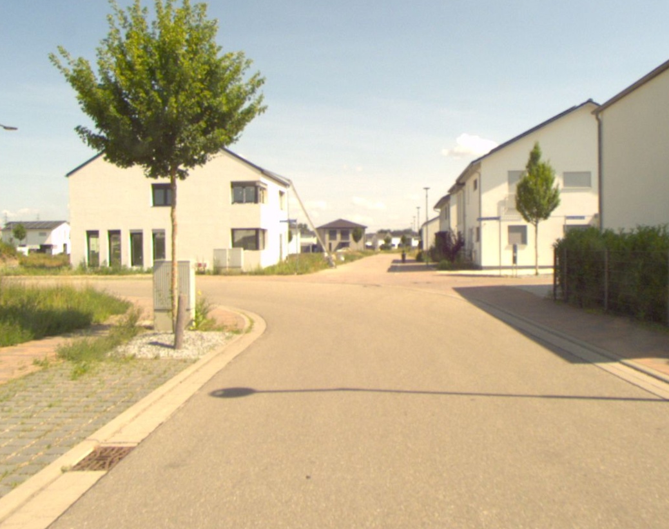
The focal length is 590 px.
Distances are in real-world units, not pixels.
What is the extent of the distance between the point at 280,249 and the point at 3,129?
19595 mm

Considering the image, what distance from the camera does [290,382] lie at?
25.1 ft

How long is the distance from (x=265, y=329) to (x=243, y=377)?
4713 mm

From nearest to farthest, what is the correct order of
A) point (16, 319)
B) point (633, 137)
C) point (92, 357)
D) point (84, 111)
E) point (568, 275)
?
point (92, 357) < point (84, 111) < point (16, 319) < point (568, 275) < point (633, 137)

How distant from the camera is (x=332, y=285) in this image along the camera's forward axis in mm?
25618

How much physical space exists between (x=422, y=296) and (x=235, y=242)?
18.5 m

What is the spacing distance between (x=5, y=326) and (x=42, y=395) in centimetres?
389

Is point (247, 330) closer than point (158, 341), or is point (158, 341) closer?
point (158, 341)

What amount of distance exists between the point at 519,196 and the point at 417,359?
21.5 meters

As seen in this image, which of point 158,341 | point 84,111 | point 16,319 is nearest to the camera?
point 84,111

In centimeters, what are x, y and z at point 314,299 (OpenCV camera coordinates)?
(-64, 116, 2008)

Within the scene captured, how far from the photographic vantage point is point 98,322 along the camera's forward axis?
13.4 m

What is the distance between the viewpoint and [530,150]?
3223 centimetres

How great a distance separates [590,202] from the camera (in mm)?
31932

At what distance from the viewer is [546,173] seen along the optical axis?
27439 mm

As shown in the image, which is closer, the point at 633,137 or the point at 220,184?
the point at 633,137

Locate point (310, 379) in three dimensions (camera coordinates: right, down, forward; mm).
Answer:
(-304, 1506, 7776)

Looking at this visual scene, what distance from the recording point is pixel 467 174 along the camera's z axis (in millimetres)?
36599

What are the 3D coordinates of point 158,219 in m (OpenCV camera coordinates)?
(-10.60, -2.75, 35.83)

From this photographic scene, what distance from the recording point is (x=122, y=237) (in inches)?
1423

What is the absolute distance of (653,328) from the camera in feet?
33.5

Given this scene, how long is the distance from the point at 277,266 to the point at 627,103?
23.4 meters

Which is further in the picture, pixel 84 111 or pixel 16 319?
pixel 16 319
